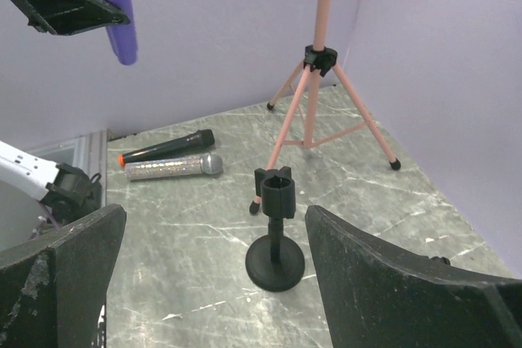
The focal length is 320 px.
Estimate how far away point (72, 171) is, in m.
0.60
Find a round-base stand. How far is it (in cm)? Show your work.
Position in the image: (276, 275)
Edges: (245, 263), (304, 263)
Apparent size = 304 - 245 = 59 px
Real size: about 10.9 cm
Distance = focal length * real size / apparent size = 320 * 10.9 / 59 = 59.1 cm
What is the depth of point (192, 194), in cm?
72.1
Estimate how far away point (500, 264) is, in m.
0.55
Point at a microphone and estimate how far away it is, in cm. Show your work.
Position in the image: (199, 141)
Edges: (120, 162), (213, 136)
Apparent size = sqrt((213 - 120)^2 + (162 - 136)^2) = 97 px
Real size: about 24.1 cm
Distance = focal length * real size / apparent size = 320 * 24.1 / 97 = 79.5 cm
